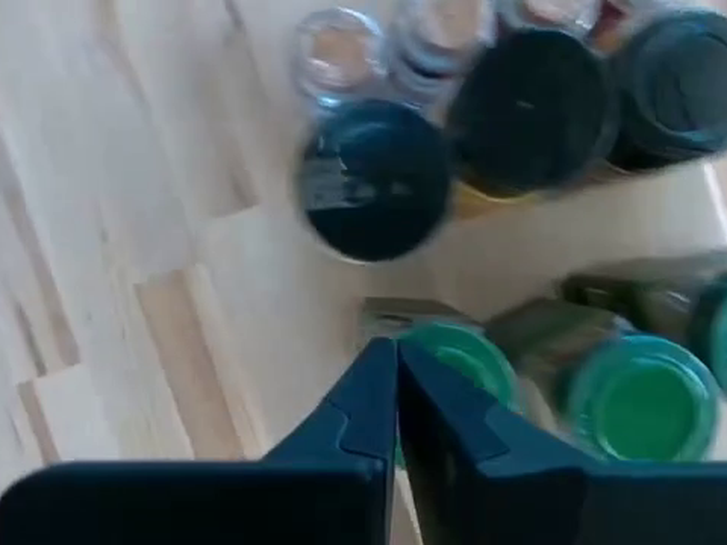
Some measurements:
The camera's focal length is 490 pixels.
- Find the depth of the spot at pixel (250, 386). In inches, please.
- The depth is 11.4 inches.
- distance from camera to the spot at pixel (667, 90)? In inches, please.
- Estimated at 5.5 inches.
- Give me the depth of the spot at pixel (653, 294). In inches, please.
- Approximately 6.9 inches.
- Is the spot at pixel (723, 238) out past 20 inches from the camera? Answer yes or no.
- No.
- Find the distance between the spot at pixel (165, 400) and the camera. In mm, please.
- I'd say 287 millimeters.
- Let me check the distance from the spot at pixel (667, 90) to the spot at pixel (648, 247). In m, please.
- Approximately 0.179 meters.
